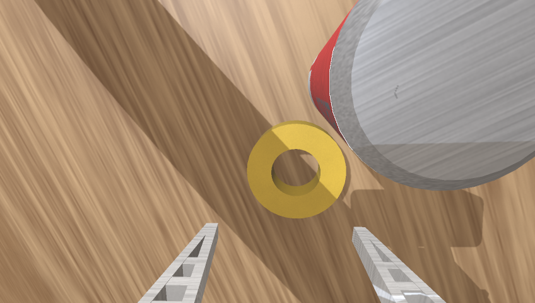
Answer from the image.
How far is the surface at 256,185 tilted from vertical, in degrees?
approximately 90 deg
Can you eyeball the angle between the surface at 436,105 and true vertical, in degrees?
approximately 90 deg
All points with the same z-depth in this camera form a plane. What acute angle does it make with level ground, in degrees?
approximately 14 deg
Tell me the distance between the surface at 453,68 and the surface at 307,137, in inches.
approximately 5 inches
